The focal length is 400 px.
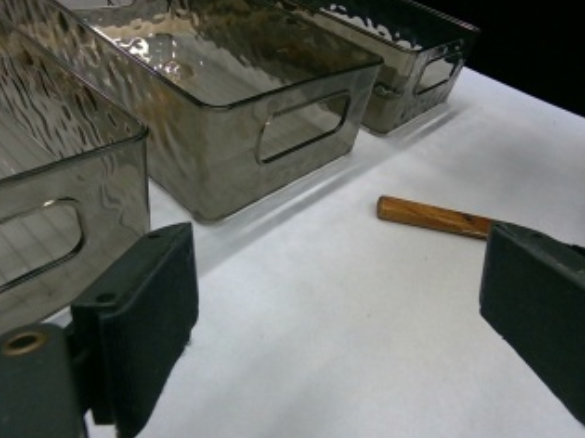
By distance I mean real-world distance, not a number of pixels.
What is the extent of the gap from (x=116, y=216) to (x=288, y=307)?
3.62 inches

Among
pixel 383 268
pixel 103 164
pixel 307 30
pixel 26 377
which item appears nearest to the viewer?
pixel 26 377

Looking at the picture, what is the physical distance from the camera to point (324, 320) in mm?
203

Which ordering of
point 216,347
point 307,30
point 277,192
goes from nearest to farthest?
point 216,347
point 277,192
point 307,30

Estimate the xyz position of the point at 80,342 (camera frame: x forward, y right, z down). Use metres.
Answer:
(0.065, -0.034, 0.020)

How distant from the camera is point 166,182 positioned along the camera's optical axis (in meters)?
0.243

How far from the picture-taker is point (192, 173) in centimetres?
21.9

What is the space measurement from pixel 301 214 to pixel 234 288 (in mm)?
74

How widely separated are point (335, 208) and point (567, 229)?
186 mm

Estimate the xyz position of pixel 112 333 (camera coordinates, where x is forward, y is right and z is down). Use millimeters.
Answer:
(63, -28, 18)

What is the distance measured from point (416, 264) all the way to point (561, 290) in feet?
0.568

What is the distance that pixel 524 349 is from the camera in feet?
0.276

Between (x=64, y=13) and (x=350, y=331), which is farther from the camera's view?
(x=64, y=13)

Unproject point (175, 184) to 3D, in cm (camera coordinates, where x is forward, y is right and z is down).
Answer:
(23.7, -6.8, -2.0)

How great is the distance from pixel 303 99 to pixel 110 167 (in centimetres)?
11.7

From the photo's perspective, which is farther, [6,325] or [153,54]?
[153,54]

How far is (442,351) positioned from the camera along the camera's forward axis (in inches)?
7.90

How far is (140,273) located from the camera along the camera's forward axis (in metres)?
0.074

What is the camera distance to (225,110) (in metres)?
0.189

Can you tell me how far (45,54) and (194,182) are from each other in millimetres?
93

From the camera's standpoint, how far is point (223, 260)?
0.723 ft

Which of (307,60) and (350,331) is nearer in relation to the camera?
(350,331)

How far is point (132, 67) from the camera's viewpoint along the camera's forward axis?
0.702ft
